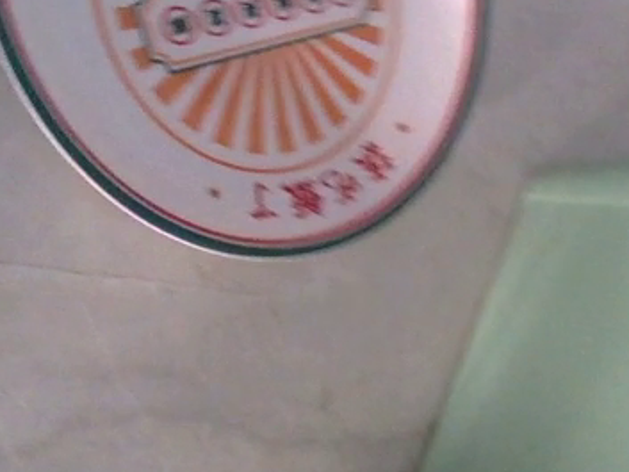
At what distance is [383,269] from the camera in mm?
279

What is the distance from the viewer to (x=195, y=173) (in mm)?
224

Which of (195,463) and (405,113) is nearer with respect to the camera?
(195,463)

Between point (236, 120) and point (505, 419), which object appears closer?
point (236, 120)

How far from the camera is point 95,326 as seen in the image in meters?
0.216

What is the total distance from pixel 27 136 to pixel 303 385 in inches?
5.09

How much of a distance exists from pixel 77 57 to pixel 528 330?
0.205 m

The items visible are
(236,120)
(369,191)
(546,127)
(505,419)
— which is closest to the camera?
(236,120)

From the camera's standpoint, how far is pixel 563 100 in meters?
0.330

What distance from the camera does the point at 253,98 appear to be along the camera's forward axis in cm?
23.6

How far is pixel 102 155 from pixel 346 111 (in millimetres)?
93

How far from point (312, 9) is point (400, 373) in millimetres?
146

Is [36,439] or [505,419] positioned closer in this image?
[36,439]

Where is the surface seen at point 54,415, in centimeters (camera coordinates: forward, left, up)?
(21.1, 7.9, -5.5)

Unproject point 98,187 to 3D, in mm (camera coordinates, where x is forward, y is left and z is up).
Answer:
(197, 60, 13)

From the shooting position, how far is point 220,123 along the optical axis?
23.0cm

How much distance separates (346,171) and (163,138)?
69mm

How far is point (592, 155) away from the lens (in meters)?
0.345

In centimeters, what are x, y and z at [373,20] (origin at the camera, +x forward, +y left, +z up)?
(26.0, -2.2, 7.8)

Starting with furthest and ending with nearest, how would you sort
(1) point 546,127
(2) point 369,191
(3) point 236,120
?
(1) point 546,127, (2) point 369,191, (3) point 236,120

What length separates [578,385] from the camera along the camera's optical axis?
0.262m

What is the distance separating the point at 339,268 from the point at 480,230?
76mm

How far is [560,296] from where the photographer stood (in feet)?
0.949
